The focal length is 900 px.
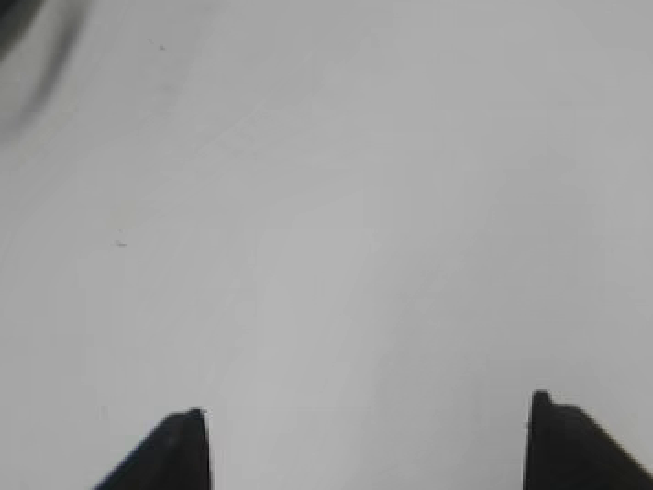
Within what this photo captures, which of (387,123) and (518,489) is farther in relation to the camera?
(387,123)

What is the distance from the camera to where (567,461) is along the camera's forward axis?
0.326 feet

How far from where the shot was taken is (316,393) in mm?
363

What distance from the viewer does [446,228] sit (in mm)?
411

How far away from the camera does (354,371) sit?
369mm

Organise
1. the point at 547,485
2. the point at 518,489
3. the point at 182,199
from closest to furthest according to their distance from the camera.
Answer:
the point at 547,485, the point at 518,489, the point at 182,199

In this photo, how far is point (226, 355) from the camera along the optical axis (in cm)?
37.5

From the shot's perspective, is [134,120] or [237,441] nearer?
[237,441]

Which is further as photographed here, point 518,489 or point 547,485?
point 518,489

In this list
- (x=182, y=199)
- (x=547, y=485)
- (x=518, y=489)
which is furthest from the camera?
(x=182, y=199)

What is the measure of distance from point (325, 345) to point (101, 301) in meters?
0.098

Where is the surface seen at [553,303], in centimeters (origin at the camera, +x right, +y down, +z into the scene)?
(9.8, 2.5, 38.5)

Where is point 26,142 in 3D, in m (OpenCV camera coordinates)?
(-0.144, -0.049, 0.447)

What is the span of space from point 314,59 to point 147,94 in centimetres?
8.8

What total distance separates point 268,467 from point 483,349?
101 mm

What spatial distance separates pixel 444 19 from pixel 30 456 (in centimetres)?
30.6

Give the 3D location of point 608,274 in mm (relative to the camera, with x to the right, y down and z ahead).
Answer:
(125, 13, 394)

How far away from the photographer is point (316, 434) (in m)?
0.353

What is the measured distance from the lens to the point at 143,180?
43.1 centimetres

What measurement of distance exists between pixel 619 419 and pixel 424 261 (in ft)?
0.352

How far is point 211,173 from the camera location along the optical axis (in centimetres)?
43.3

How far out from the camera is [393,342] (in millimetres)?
376

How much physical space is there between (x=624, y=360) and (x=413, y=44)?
207mm
